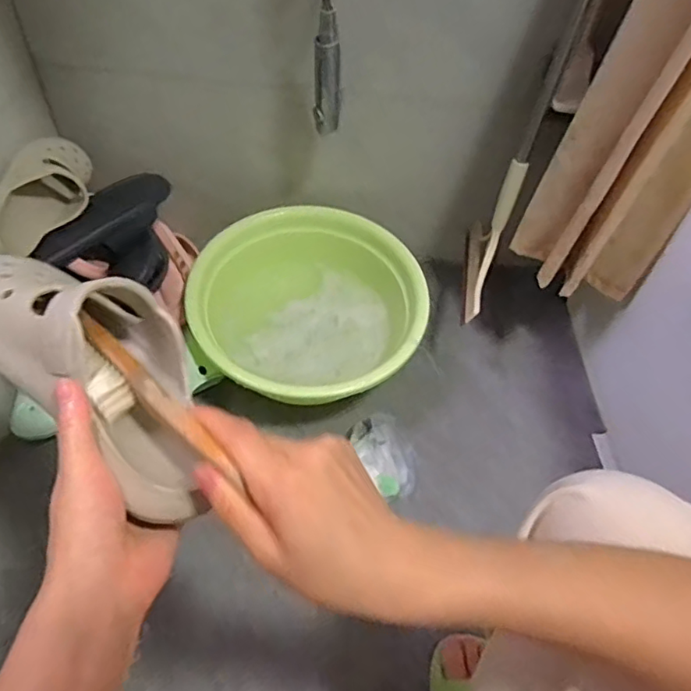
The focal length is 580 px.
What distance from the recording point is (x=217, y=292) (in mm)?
1008

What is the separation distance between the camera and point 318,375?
91.1 cm

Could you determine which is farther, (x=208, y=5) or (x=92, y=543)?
(x=208, y=5)

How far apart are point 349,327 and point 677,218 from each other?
48.3cm

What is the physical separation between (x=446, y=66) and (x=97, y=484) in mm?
746

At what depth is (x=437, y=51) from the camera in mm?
803

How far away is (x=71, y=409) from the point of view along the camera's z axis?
335 millimetres

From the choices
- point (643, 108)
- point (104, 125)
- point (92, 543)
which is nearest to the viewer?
point (92, 543)

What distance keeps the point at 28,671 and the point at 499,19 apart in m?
0.831

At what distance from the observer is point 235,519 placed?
0.302m

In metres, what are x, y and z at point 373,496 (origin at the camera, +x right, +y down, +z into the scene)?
(0.015, 0.083, 0.329)

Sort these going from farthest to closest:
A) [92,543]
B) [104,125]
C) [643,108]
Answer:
[104,125]
[643,108]
[92,543]

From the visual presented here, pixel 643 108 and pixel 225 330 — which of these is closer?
pixel 643 108

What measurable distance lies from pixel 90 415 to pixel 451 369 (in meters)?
0.703

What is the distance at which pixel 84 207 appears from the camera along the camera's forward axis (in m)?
0.794

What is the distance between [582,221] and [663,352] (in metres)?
0.209

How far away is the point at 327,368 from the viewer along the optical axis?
3.013ft

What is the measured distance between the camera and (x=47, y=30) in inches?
29.37

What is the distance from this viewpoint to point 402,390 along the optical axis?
3.052 feet

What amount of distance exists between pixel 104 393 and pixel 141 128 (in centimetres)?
67.4

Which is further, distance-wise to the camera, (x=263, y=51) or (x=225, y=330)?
(x=225, y=330)

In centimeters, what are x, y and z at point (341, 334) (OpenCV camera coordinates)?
(-0.7, -2.1, 95.7)

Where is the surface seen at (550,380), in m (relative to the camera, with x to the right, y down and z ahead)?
(0.334, 0.055, 0.979)
